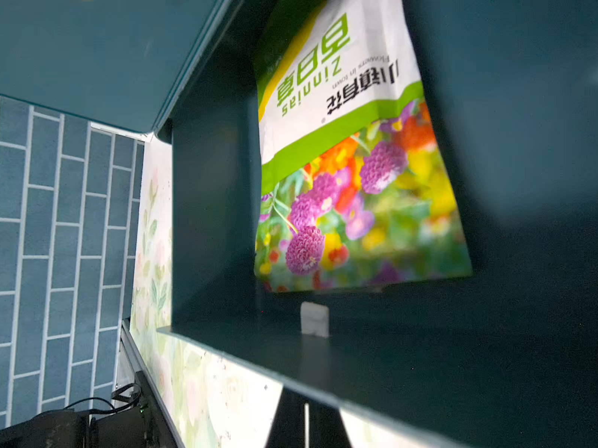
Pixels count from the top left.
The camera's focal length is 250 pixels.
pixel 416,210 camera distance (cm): 9.2
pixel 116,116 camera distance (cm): 13.5
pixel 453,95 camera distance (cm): 9.5
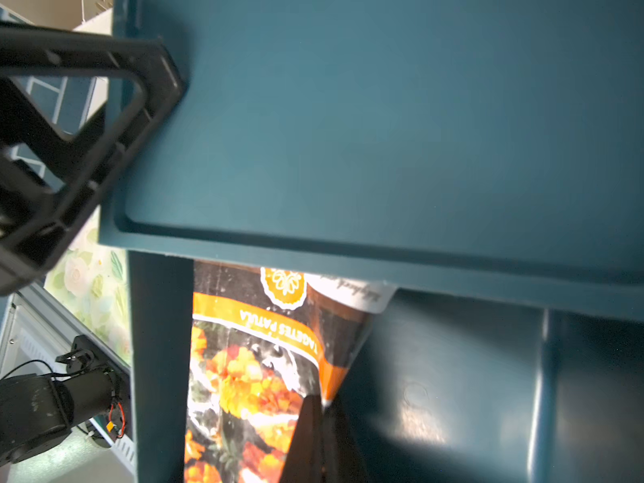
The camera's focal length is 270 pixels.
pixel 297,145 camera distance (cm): 8.2
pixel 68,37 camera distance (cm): 7.5
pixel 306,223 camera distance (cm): 8.1
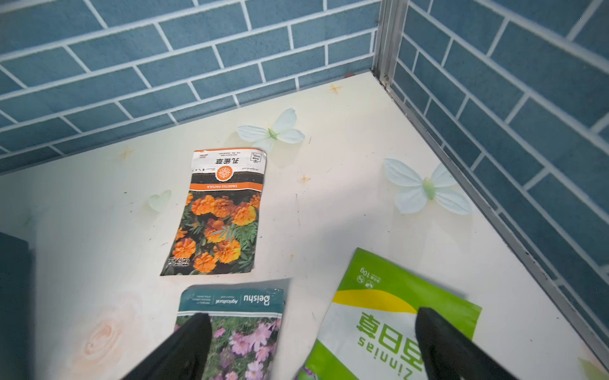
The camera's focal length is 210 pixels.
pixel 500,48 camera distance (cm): 23.8
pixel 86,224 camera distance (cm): 29.8
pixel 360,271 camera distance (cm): 23.1
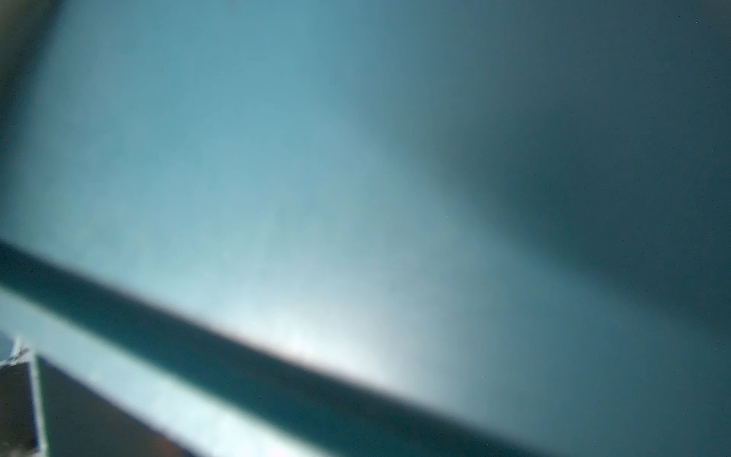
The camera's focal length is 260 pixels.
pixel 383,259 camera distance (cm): 2.5
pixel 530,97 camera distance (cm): 2.2
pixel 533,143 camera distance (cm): 2.1
